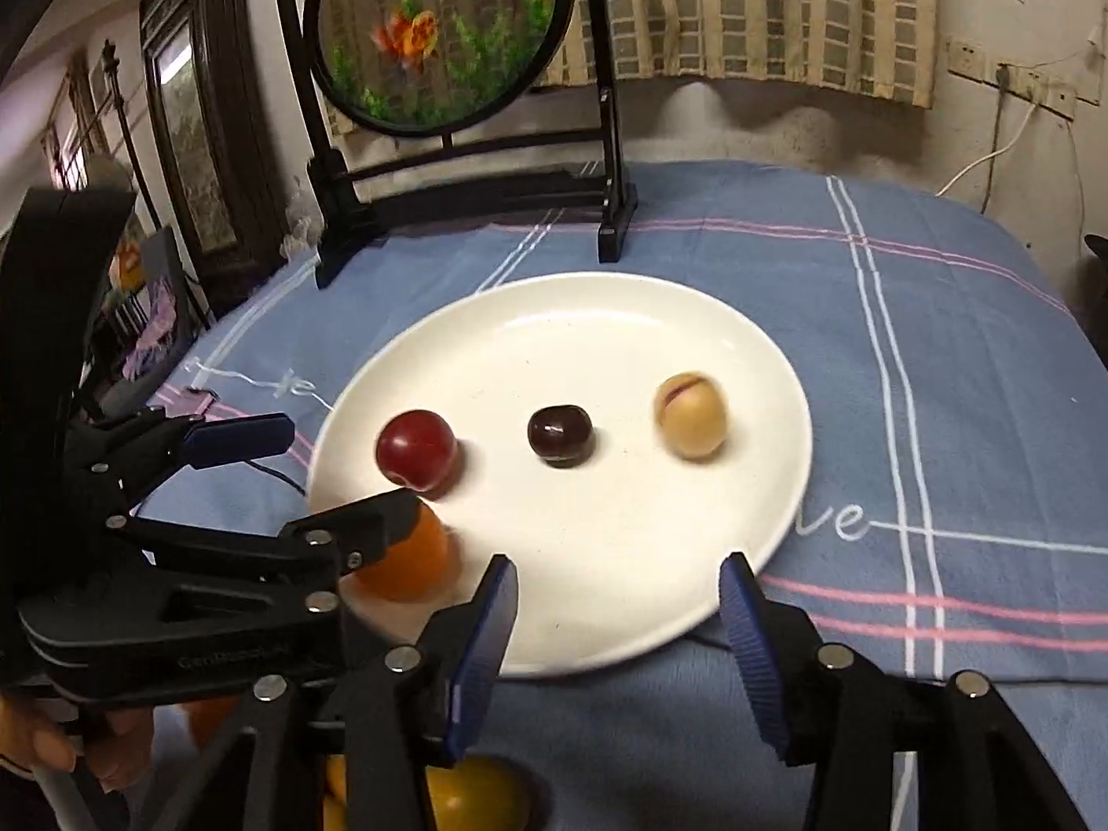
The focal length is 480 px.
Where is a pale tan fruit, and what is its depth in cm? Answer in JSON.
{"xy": [692, 415], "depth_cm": 21.2}
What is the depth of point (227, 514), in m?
0.241
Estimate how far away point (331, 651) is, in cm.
8.3
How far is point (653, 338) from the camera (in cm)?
29.0
